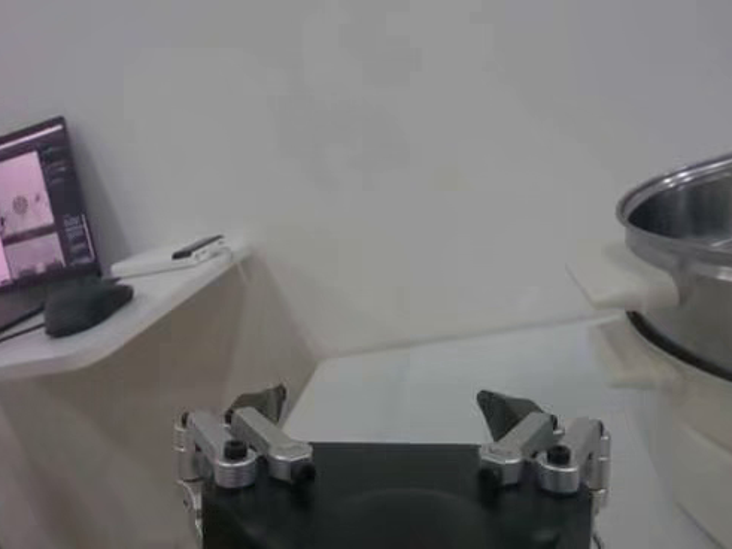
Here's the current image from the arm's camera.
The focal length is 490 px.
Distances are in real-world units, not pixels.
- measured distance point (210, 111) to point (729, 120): 25.8 inches.
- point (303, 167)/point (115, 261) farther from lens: Point (115, 261).
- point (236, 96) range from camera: 26.7 inches.
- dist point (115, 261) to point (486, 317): 23.4 inches.
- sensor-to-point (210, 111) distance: 27.3 inches.
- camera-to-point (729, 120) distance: 22.1 inches.
